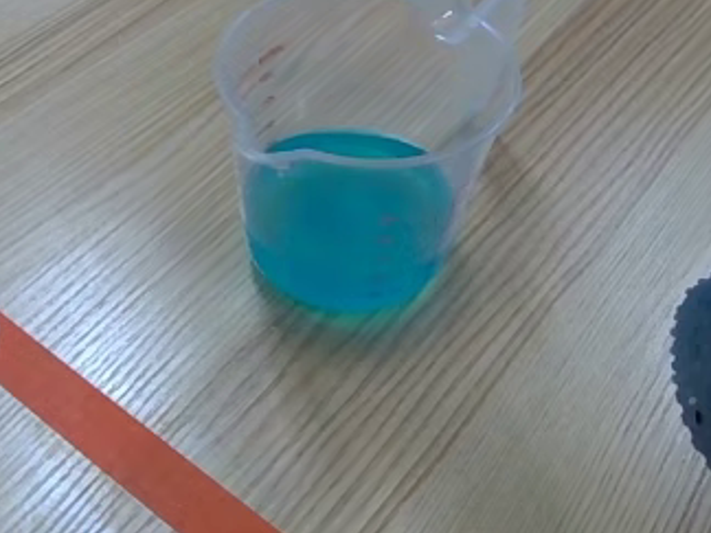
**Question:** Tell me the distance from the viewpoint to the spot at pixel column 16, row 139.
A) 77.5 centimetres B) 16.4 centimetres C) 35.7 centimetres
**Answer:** C)

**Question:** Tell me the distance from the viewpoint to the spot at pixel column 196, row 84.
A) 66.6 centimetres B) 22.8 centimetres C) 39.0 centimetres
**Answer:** C)

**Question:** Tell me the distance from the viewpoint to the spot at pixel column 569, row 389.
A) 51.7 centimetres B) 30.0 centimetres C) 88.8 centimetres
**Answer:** B)

